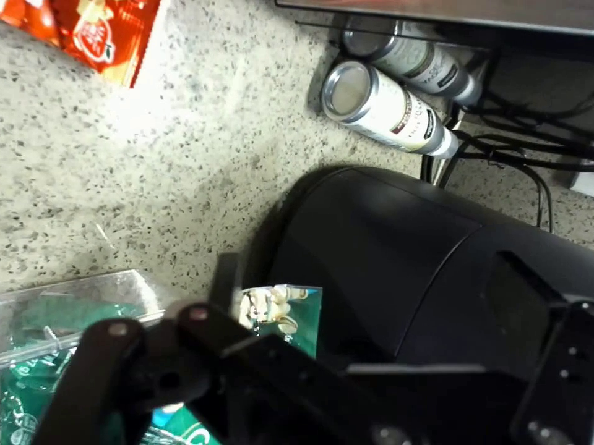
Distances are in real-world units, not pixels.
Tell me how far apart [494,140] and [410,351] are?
0.40 m

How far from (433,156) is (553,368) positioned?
1.490 ft

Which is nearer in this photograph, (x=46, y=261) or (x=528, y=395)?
(x=528, y=395)

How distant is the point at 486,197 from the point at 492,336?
41.3cm

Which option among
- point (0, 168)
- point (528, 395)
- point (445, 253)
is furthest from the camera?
point (445, 253)

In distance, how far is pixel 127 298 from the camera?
0.34 meters

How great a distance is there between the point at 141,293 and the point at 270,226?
128 mm

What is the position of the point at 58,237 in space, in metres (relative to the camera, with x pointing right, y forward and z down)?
(-0.150, 0.280, 0.009)

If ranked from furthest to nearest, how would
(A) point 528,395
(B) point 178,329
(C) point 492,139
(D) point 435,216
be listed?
(C) point 492,139 > (D) point 435,216 > (B) point 178,329 > (A) point 528,395

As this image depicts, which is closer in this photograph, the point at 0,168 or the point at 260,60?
the point at 0,168

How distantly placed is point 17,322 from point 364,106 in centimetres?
29.4

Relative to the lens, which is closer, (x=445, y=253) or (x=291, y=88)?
(x=445, y=253)

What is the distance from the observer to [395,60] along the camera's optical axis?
1.273ft

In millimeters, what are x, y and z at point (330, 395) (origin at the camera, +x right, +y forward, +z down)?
(6, 78, 30)

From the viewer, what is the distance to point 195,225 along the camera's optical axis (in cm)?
35.3

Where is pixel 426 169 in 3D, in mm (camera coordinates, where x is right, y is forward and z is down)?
(163, 577, -67)

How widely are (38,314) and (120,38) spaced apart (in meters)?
0.18

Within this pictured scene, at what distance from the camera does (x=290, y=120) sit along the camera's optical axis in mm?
383

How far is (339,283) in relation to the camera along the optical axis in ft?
1.15

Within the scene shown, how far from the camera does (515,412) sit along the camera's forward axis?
0.247 feet

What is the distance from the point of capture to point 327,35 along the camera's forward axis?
14.96 inches

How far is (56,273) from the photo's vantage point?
0.943 ft

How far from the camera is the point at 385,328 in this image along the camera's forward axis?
321 millimetres
